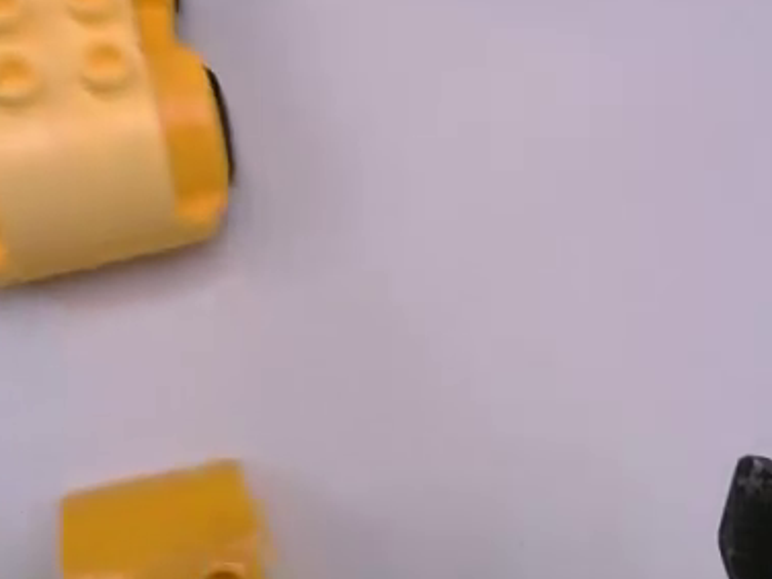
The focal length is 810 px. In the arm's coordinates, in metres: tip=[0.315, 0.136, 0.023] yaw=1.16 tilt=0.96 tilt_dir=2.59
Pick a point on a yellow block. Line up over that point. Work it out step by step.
Yellow block: pixel (165, 553)
Going straight down, the gripper lands at: (272, 557)
Error right in the picture ~ -0.019 m
Error up in the picture ~ -0.002 m
Picture right, in the arm's axes = (cos(yaw), sin(yaw)) = (cos(1.16), sin(1.16)) = (0.399, 0.917)
Picture up, in the arm's axes = (-sin(yaw), cos(yaw)) = (-0.917, 0.399)
Move = error right * picture right + error up * picture up = -0.019 * (0.399, 0.917) + (-0.002) * (-0.917, 0.399) = (-0.006, -0.018) m
Target = tip + move = (0.315, 0.136) + (-0.006, -0.018) = (0.309, 0.118) m
Length of the move = sqrt((-0.006)**2 + (-0.018)**2) = 0.019 m
Lined up to begin with (within 0.02 m)? 0.019 < 0.02, so yes
